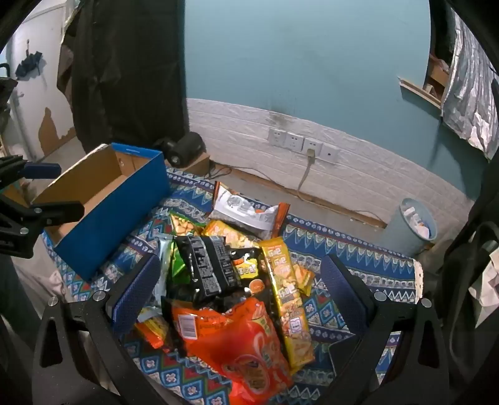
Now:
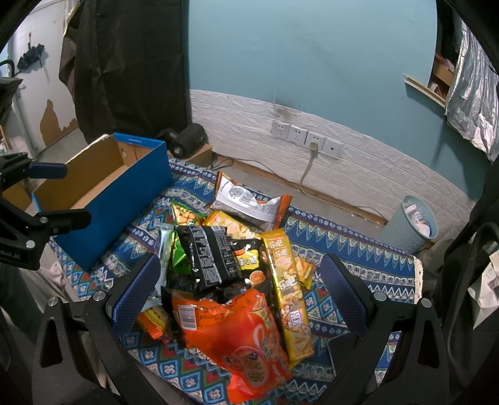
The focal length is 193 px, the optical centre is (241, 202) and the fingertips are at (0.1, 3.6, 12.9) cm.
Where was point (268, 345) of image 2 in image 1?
[269, 352]
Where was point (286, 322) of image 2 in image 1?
[286, 330]
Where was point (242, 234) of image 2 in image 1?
[241, 243]
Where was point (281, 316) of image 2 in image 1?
[281, 323]
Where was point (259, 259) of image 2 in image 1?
[258, 267]
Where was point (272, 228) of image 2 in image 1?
[270, 237]
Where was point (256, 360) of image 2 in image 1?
[257, 368]
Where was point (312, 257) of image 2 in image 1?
[311, 264]
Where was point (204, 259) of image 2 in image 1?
[203, 269]
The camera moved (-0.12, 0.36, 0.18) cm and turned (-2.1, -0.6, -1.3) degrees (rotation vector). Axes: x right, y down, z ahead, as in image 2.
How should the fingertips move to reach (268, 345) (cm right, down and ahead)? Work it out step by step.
Same point in image 1: (269, 352)
Lens distortion: too large to triangulate
Estimated depth ≈ 17.8 cm
Right of the camera ≈ 3.1 cm
Down from the camera ≈ 16.8 cm
Offset = (right, down, depth) − fingertips = (3.1, 16.8, 17.8) − (0.1, 3.6, 12.9) = (3.0, 13.2, 4.9) cm
Is that point where the fingertips would close? no
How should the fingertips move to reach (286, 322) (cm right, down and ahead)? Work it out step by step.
Same point in image 1: (286, 330)
Lens distortion: too large to triangulate
Estimated depth ≈ 22.9 cm
Right of the camera ≈ 6.3 cm
Down from the camera ≈ 17.2 cm
Offset = (right, down, depth) − fingertips = (6.3, 17.2, 22.9) − (0.1, 3.6, 12.9) = (6.2, 13.6, 10.0) cm
Is that point where the fingertips would close? no
